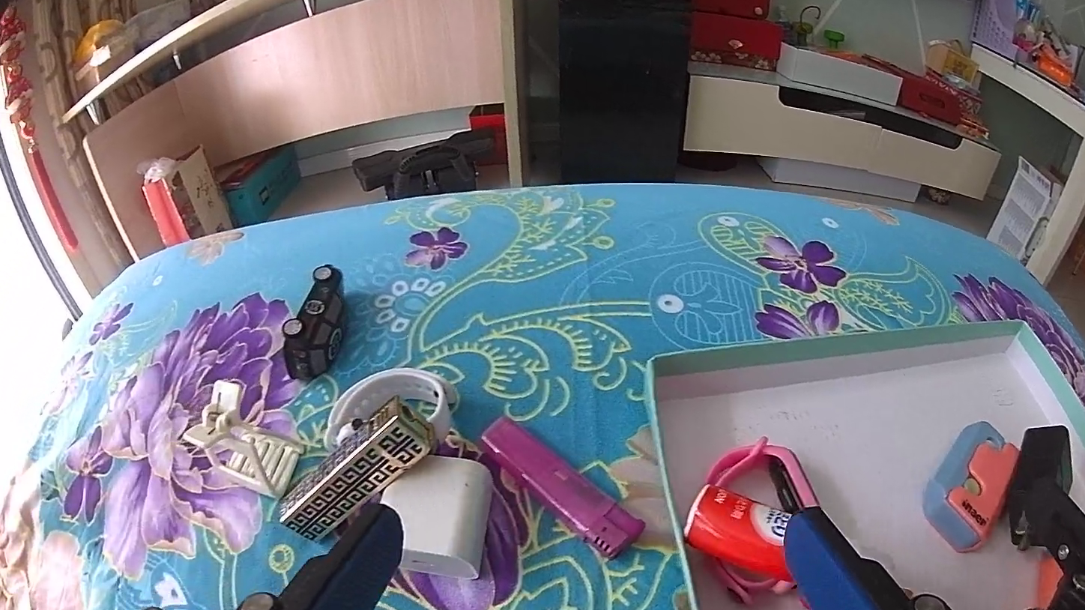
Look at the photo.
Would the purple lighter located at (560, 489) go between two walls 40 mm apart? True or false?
true

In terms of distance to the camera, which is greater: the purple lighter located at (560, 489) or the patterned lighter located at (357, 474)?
the purple lighter

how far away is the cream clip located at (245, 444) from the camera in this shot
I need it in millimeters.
159 mm

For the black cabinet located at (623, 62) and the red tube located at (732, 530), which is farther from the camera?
the black cabinet

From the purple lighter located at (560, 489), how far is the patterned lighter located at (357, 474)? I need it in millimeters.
81 mm

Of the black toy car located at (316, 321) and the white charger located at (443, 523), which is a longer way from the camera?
the black toy car

